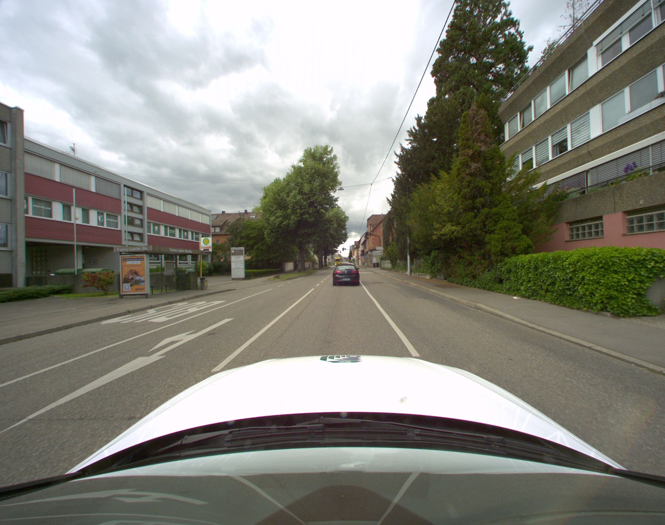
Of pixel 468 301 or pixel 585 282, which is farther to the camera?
pixel 468 301

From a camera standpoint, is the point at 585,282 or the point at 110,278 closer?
the point at 585,282

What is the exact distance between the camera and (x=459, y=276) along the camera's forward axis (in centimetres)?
1311

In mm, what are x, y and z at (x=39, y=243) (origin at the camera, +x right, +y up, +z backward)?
(-21853, 1275, -18236)

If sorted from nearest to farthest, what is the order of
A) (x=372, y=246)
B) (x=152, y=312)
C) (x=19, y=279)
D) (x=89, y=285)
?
1. (x=152, y=312)
2. (x=89, y=285)
3. (x=19, y=279)
4. (x=372, y=246)

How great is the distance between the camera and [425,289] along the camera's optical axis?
12770mm

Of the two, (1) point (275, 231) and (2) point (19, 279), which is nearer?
(2) point (19, 279)

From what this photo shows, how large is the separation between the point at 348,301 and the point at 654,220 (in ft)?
31.6

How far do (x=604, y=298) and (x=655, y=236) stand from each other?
3566 mm

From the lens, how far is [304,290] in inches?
554

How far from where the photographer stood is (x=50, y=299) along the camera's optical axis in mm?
13885

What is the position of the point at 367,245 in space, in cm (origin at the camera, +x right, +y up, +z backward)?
(853, 418, -6971)

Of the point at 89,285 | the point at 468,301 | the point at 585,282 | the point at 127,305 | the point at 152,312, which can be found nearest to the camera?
the point at 585,282

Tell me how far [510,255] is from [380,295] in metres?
5.40

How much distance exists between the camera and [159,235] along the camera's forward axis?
29705 millimetres

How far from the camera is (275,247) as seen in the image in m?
37.9

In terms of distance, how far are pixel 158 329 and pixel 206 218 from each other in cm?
3783

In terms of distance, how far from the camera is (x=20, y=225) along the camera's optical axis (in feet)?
52.6

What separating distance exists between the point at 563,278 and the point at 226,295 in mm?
14711

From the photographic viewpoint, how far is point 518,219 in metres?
10.7

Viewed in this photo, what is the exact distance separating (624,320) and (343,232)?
73008 millimetres

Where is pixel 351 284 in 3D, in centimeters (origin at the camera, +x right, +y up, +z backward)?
(95, -155, -1647)

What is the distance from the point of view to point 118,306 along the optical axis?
10.1m
